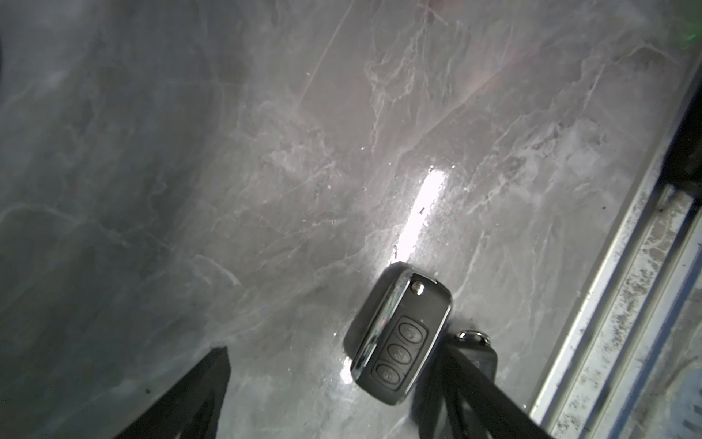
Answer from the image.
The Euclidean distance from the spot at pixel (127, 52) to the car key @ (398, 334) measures 19.5 centimetres.
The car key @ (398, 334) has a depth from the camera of 12.9 centimetres.
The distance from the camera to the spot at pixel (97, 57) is 12.3 centimetres.
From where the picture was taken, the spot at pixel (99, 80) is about 12.4 centimetres away.
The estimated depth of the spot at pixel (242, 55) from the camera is 13.0 centimetres.
